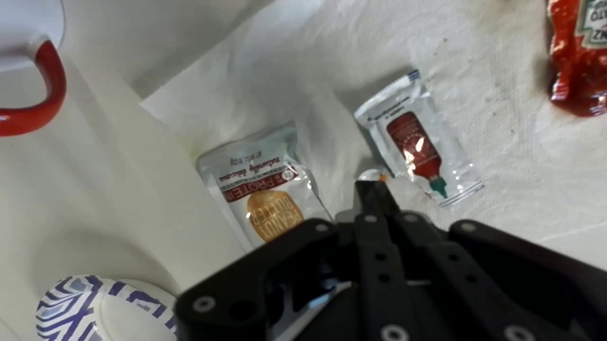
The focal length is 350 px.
If you measured from the camera, would the white napkin @ (317, 52) or the patterned plate @ (68, 318) be closer? Answer: the white napkin
Wider than 0.075 m? I mean the red ketchup packet @ (416, 141). Write 1 for yes and 0 for no. Answer: 0
So how far away from us is the red ketchup packet @ (416, 141) in this picture? Answer: about 0.177 m
